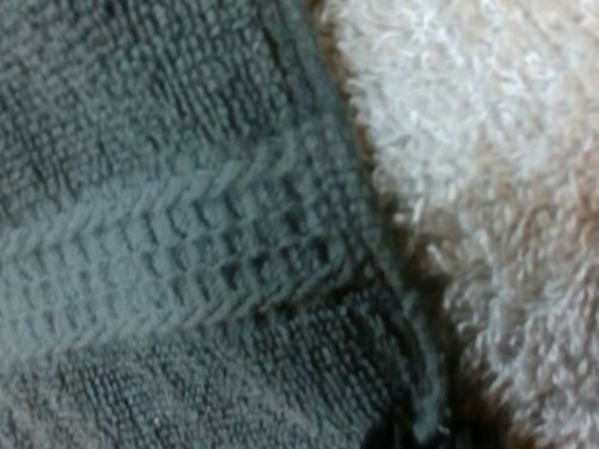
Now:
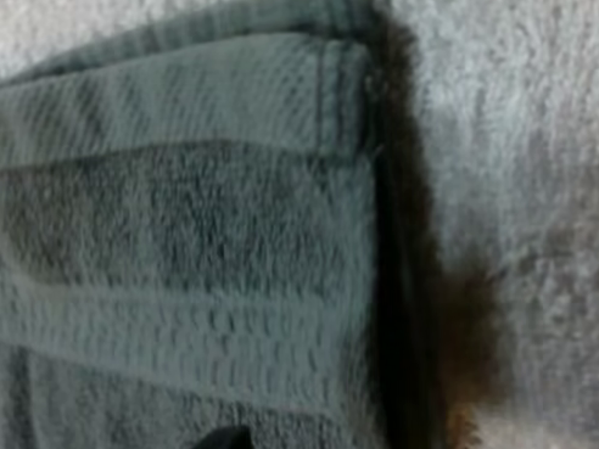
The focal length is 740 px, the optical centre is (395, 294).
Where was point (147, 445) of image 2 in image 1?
out of view
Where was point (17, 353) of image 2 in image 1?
out of view
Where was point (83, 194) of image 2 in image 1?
out of view
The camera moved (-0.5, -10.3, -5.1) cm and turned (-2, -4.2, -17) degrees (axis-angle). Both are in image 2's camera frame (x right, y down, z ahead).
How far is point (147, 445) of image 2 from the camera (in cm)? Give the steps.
In image 1: out of view, so can't triangulate
Depth ≈ 17.8 cm
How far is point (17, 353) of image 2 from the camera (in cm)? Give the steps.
In image 1: out of view, so can't triangulate
Depth ≈ 20.4 cm
